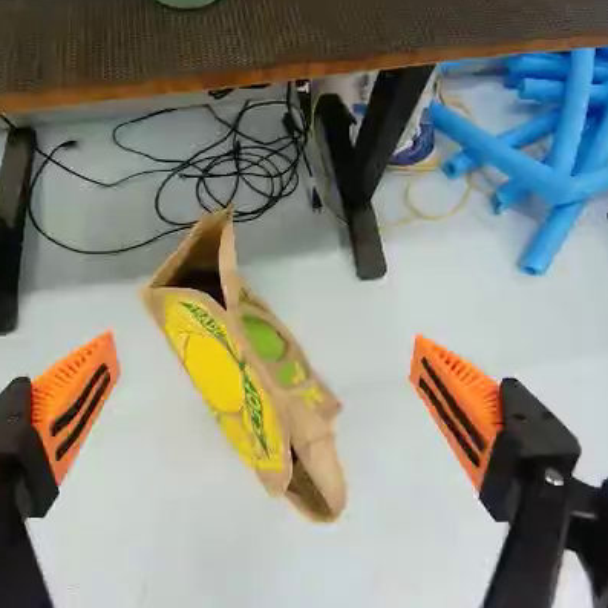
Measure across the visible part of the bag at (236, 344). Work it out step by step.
Physical span ≈ 44.4 cm
Endpoints: (180, 244), (335, 518)
Span in the image = √((335 - 180)² + (518 - 244)²) = 315 px
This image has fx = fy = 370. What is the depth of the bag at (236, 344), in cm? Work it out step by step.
Depth = focal length · physical span / span in the image = 370 · 44.4 / 315 = 52.2 cm
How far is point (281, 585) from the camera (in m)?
0.67
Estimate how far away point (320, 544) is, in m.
0.70
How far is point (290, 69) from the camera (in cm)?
28.7
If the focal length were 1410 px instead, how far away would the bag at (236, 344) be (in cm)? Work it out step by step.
Depth = focal length · physical span / span in the image = 1410 · 44.4 / 315 = 198.7 cm
